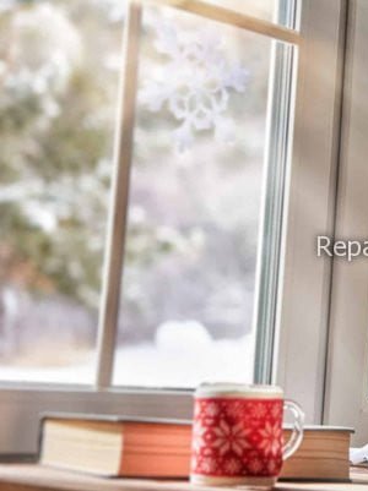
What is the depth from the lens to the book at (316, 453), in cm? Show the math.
Edge pixels: (282, 466), (350, 466)
Actual size across the line of sight ≈ 8.0 cm
Apparent size = 350 − 282 = 68 px
Focal length ≈ 1890 px
Distance from the camera = focal length × actual size ÷ apparent size = 1890 × 8.0 ÷ 68 = 222.4 cm
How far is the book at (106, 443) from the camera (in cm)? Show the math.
Edge pixels: (39, 444), (191, 451)
Actual size across the line of sight ≈ 16.6 cm
Apparent size = √((191 − 39)² + (451 − 444)²) = 152 px
Distance from the camera = focal length × actual size ÷ apparent size = 1890 × 16.6 ÷ 152 = 206.4 cm
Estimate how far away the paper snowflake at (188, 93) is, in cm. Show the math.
Edge pixels: (177, 21), (177, 152)
Actual size across the line of sight ≈ 17.8 cm
Apparent size = 152 − 21 = 131 px
Distance from the camera = focal length × actual size ÷ apparent size = 1890 × 17.8 ÷ 131 = 256.8 cm
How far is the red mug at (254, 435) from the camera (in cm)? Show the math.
Edge pixels: (191, 435), (303, 435)
Actual size across the line of sight ≈ 12.0 cm
Apparent size = 303 − 191 = 112 px
Distance from the camera = focal length × actual size ÷ apparent size = 1890 × 12.0 ÷ 112 = 202.5 cm
